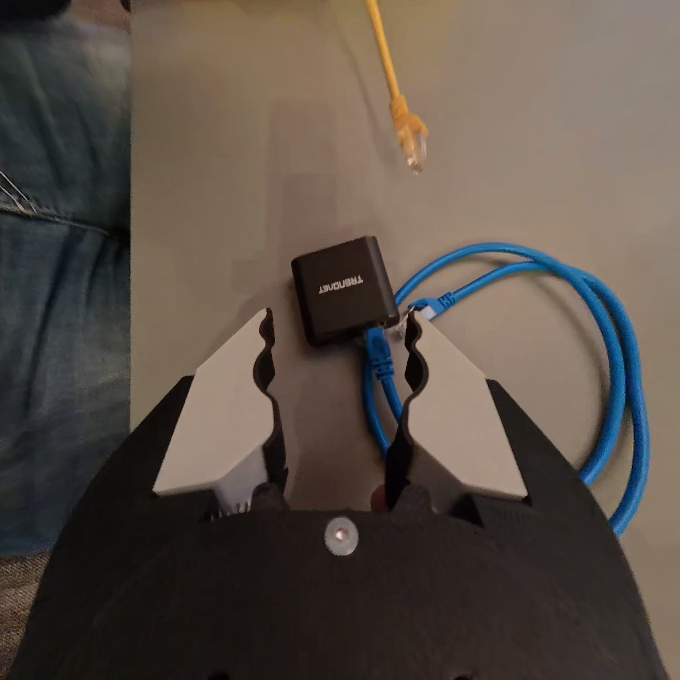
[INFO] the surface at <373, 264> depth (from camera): 159 millimeters.
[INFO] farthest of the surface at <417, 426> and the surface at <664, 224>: The surface at <664, 224>.
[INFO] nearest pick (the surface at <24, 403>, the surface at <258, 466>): The surface at <258, 466>.
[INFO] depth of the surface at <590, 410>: 166 millimeters.
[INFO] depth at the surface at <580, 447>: 160 millimeters.
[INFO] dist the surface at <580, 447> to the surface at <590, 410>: 23 millimeters.
